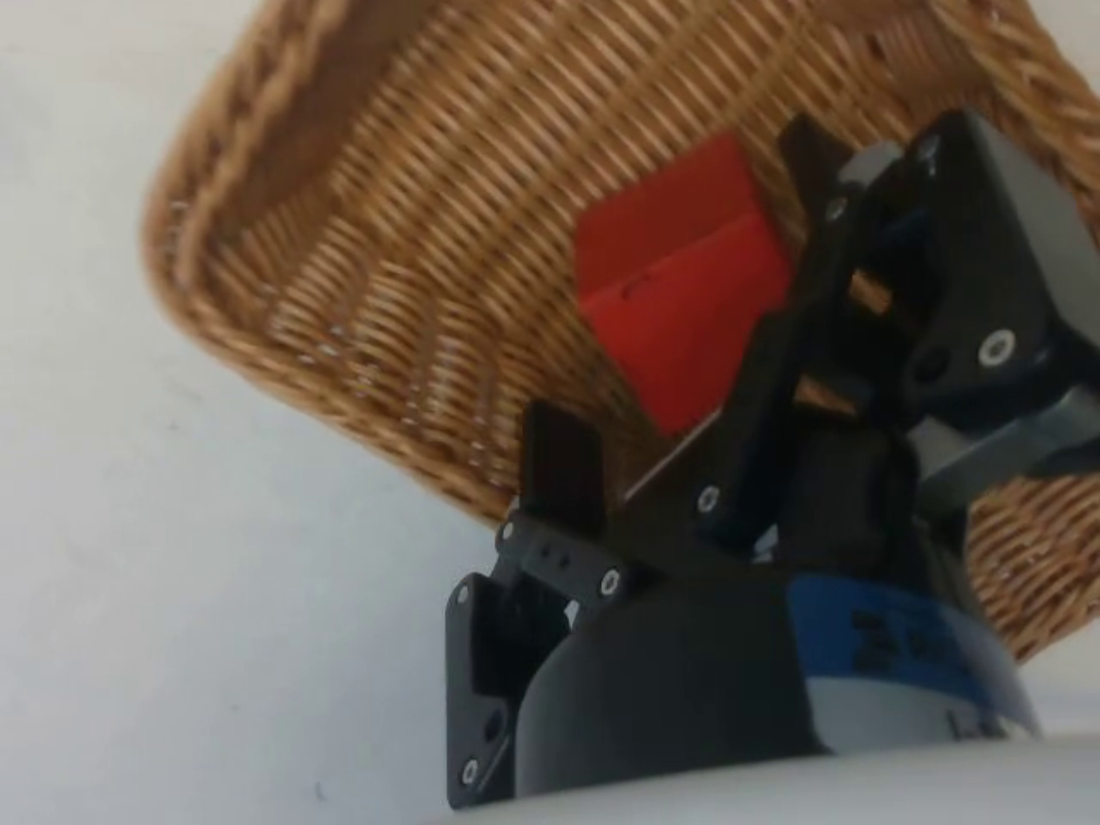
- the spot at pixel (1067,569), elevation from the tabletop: 0.048 meters
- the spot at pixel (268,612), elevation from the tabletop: 0.000 meters
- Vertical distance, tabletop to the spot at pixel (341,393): 0.062 meters
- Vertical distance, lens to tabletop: 0.289 meters
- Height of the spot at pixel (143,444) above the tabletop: 0.000 meters
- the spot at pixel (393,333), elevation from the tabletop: 0.036 meters
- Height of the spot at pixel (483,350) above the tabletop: 0.023 meters
